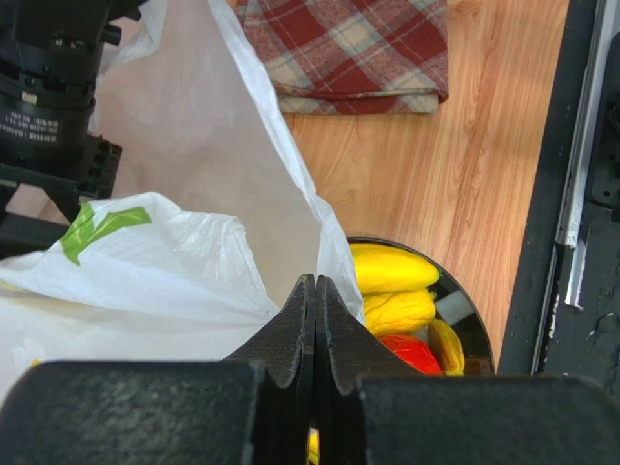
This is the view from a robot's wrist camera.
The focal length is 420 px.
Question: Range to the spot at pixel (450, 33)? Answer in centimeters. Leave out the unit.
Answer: 45.3

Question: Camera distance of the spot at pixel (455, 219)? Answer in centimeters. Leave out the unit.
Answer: 40.4

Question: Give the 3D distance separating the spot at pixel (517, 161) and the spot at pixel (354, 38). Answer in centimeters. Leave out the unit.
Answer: 20.7

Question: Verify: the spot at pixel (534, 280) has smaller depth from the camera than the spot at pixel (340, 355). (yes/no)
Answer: No

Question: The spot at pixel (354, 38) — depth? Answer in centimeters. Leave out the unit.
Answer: 42.8

